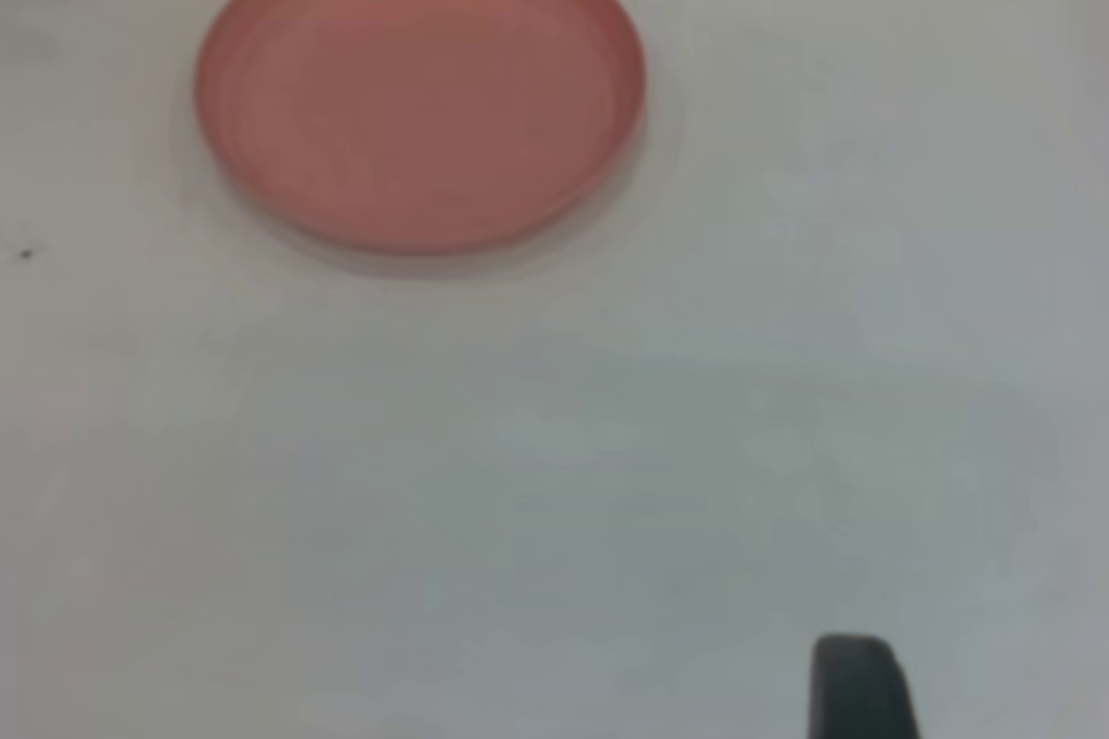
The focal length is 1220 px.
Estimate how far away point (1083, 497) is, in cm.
48.7
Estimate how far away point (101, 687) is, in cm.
43.1
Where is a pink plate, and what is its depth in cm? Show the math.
Pixel: (412, 89)
Opposite edges: (197, 85), (641, 99)
Size in the image = sqrt((641 - 197)**2 + (99 - 85)**2) = 444 px
True size ~ 20.1 cm
Distance from the camera = focal length * true size / size in the image = 1220 * 20.1 / 444 = 55.2 cm
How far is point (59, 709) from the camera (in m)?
0.427
